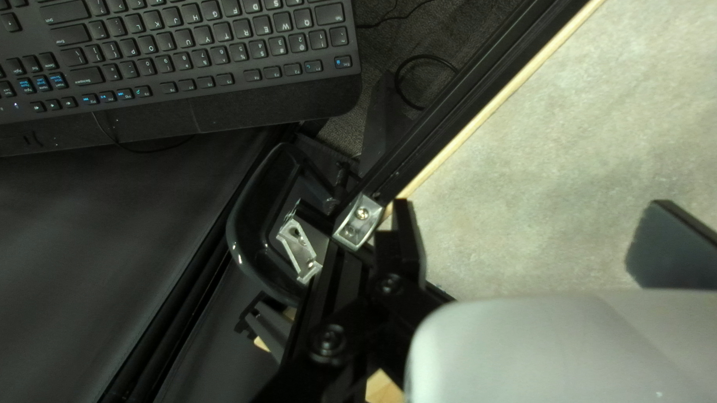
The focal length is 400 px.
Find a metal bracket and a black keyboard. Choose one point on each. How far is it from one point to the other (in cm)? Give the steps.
Metal bracket: pixel (359, 217), depth ≈ 26.3 cm
Black keyboard: pixel (98, 55), depth ≈ 38.7 cm
Difference across the image ≈ 29.5 cm
Depth difference = 38.7 − 26.3 = 12.4 cm
Straight-line distance = √(difference across the image² + depth difference²) = √(29.5² + 12.4²) = 32.0 cm
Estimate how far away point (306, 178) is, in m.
0.385
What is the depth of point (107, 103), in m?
0.411
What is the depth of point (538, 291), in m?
0.291
